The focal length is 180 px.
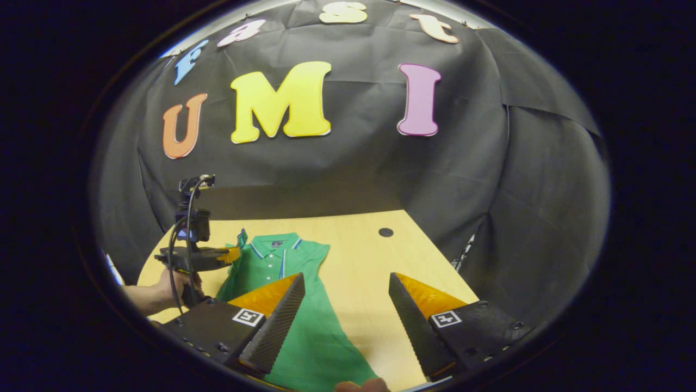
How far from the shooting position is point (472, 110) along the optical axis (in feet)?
1.501

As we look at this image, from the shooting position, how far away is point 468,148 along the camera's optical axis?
0.538 m

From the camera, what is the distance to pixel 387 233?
58.8 cm

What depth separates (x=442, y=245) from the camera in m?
0.724

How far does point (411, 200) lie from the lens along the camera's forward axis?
694mm

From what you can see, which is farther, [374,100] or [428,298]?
[374,100]

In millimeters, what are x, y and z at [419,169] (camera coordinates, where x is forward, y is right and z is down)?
(602, 264, -136)

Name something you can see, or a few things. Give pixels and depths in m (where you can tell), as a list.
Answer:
- shirt (305, 332)
- desk (359, 261): 0.473 m

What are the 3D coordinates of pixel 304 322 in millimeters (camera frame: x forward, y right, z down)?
(282, -98, 301)

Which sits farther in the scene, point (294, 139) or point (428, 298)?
point (294, 139)

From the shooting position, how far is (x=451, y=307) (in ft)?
0.239

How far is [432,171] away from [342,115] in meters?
0.403

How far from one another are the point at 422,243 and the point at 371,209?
0.262 m

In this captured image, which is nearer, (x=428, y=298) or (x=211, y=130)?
(x=428, y=298)

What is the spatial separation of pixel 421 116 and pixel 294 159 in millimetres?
453

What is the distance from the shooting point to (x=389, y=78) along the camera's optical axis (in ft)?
1.364

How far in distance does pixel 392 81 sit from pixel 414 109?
0.420 feet

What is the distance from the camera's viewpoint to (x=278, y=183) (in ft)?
1.833
